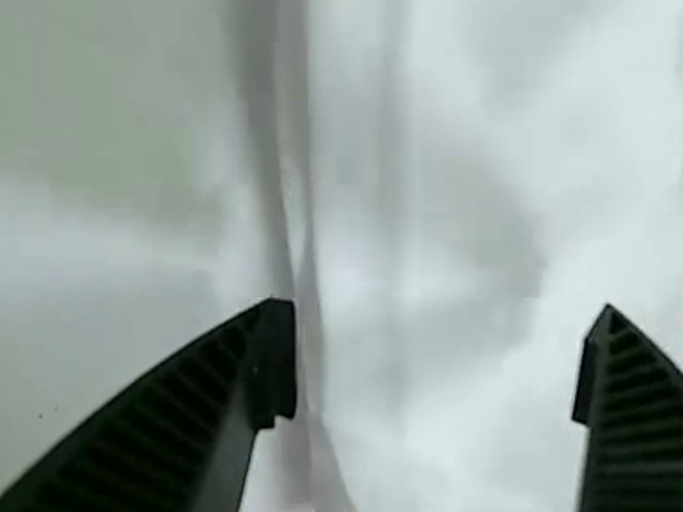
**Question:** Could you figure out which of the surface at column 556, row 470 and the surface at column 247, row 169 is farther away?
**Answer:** The surface at column 556, row 470.

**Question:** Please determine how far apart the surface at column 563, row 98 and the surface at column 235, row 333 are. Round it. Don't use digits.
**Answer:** Six centimetres.

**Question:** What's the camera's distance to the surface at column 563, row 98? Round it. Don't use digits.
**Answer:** Twelve centimetres.

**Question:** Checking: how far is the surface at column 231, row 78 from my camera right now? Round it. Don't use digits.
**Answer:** Twelve centimetres.

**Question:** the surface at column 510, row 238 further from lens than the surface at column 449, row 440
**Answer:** No.

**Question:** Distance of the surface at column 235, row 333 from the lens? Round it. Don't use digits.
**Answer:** Twelve centimetres.

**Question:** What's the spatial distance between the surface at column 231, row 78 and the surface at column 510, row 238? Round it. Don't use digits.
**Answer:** Five centimetres.

